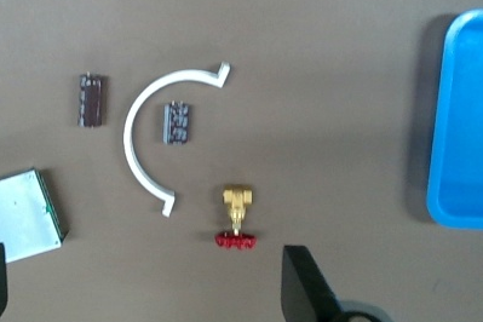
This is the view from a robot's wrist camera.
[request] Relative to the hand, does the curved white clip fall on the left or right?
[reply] Right
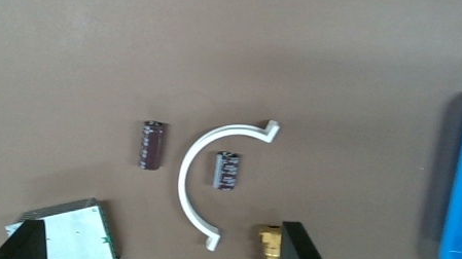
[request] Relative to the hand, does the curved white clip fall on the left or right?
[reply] Right
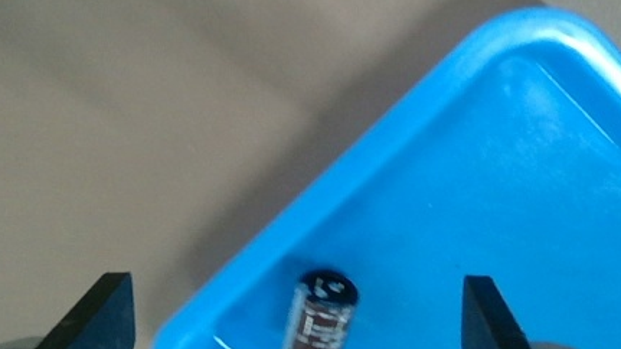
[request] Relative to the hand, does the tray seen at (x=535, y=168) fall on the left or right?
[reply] Right
